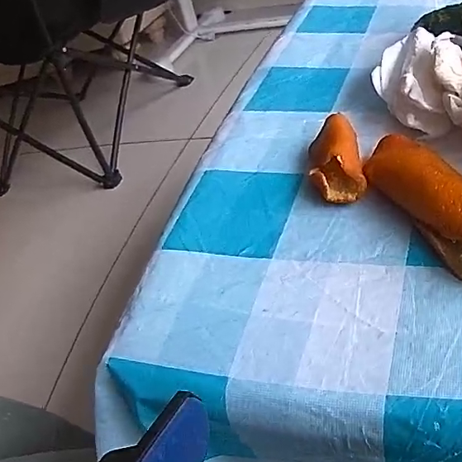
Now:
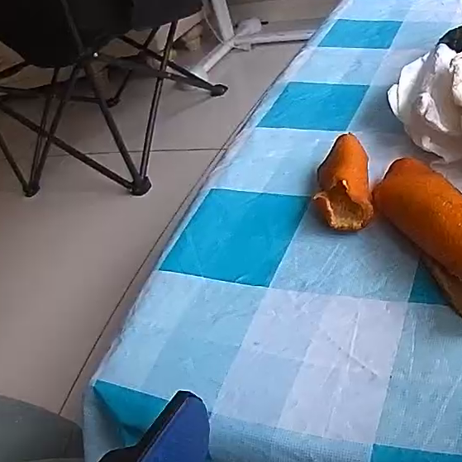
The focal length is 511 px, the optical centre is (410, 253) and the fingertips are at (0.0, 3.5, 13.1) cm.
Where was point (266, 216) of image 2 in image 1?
[263, 192]
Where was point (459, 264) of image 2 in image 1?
[452, 228]
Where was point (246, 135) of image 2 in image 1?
[235, 118]
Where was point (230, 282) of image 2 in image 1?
[233, 255]
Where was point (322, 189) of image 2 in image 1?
[316, 165]
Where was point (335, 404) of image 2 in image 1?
[347, 360]
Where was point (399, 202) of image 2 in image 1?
[391, 173]
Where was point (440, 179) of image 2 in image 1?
[428, 152]
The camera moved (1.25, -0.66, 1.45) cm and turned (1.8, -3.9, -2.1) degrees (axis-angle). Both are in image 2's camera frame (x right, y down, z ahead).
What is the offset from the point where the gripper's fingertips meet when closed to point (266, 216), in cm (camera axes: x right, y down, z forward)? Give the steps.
In image 1: (263, 192)
Lens distortion: small
Corrected for the turn = (263, 192) rotated by (-1.8, 3.9, 2.1) degrees = (302, 205)
Disparity in x = 302 - 266 = 36 px
Pixels from centre = 302 - 410 = -108 px
Depth = (focal length × move right - pixels from centre × move ahead) / disparity = (511 × 1.25 - (-108) × 1.45) / 36 = (638.75 - (-156.6)) / 36 = 795.35 / 36 = 22.1 cm
Right of the camera ≈ -6.4 cm
Down from the camera ≈ -1.7 cm
From the fingertips = (right, down, depth) - fingertips = (-6.4, -1.7, 22.1) - (0.0, 3.5, 13.1) = (-6.4, -5.2, 9.0) cm
Between the fingers? no
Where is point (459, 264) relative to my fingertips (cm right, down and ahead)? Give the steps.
In image 1: (452, 228)
Lens distortion: small
Corrected for the turn = (452, 228) rotated by (-1.8, 3.9, 2.1) degrees = (488, 246)
Disparity in x = 488 - 459 = 29 px
Pixels from centre = 488 - 410 = 78 px
Depth = (focal length × move right - pixels from centre × move ahead) / disparity = (511 × 1.25 - 78 × 1.45) / 29 = (638.75 - 113.1) / 29 = 525.65 / 29 = 18.1 cm
Right of the camera = (x - centre x) × depth / focal length = (459 - 410) × 18.1 / 511 = 1.7 cm
Down from the camera = (y - centre y) × depth / focal length = (264 - 253) × 18.1 / 511 = 0.4 cm
From the fingertips = (right, down, depth) - fingertips = (1.7, 0.4, 18.1) - (0.0, 3.5, 13.1) = (1.7, -3.1, 5.0) cm
Between the fingers? no
